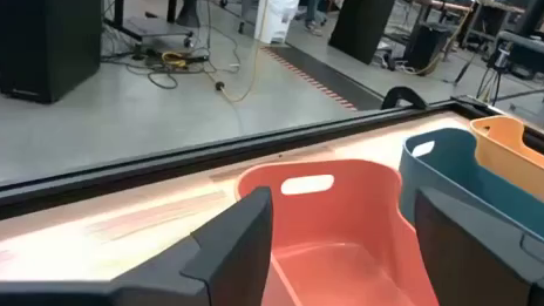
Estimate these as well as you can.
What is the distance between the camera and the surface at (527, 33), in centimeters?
95.7 centimeters
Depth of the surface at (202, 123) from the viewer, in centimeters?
236.9 centimeters
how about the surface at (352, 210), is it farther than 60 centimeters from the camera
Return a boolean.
false
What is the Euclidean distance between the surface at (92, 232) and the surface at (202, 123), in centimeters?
210.8 centimeters
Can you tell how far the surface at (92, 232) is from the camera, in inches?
11.6 inches
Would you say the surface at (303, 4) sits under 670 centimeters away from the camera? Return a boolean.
true
